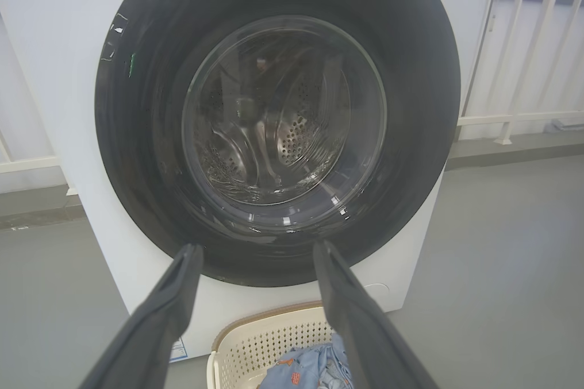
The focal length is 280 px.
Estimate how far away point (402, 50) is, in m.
0.354
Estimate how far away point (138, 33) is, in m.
0.298
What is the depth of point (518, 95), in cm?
131.3
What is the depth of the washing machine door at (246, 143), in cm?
37.7
